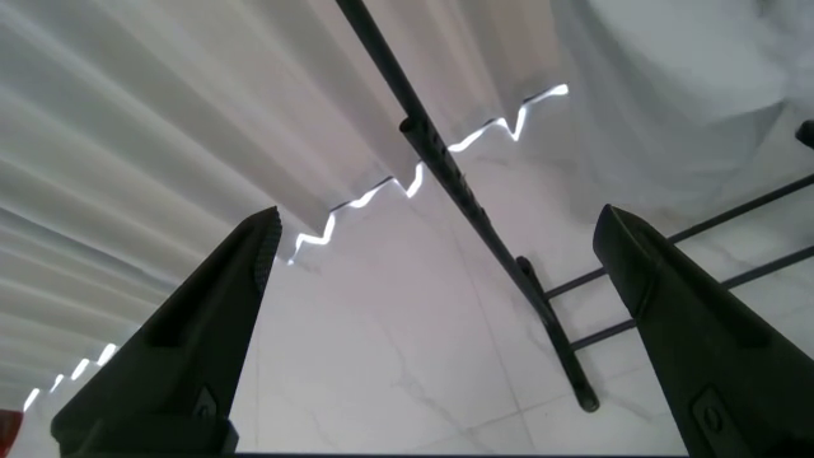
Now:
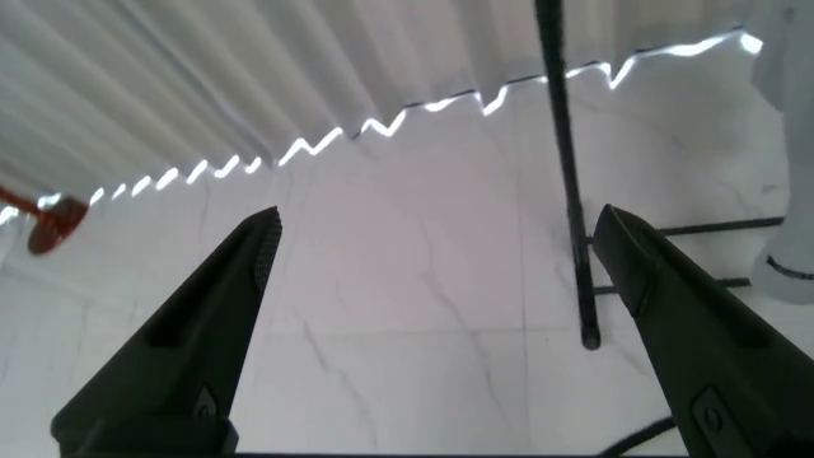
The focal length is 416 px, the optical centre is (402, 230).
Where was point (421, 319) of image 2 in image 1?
[414, 433]
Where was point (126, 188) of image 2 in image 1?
[64, 377]
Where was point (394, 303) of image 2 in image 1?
[381, 423]
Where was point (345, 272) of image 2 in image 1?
[321, 405]
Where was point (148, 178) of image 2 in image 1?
[85, 363]
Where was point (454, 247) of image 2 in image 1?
[422, 342]
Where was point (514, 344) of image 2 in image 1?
[515, 429]
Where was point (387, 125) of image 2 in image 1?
[320, 234]
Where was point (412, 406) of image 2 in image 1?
out of view
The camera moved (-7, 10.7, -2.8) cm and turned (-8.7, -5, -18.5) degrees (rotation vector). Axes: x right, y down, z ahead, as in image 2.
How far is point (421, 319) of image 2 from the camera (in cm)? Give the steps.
In image 1: (414, 433)
Lens distortion: small
Without the rotation = (414, 433) rotated by (8.7, 5, 18.5) degrees = (397, 360)
Shift in y = 360 - 319 = 41 px
Pixels from centre = 360 - 230 = 130 px
Depth = (focal length · move down - pixels from centre · move ahead) / shift = (416 · 10.7 - 130 · (-2.8)) / 41 = (4451.2 - (-364)) / 41 = 4815.2 / 41 = 117.4 cm
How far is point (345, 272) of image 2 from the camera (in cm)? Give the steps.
In image 1: (321, 405)
Lens distortion: small
Without the rotation = (321, 405) rotated by (8.7, 5, 18.5) degrees = (322, 307)
Shift in y = 307 - 272 = 35 px
Pixels from centre = 307 - 230 = 77 px
Depth = (focal length · move down - pixels from centre · move ahead) / shift = (416 · 10.7 - 77 · (-2.8)) / 35 = (4451.2 - (-215.6)) / 35 = 4666.8 / 35 = 133.3 cm
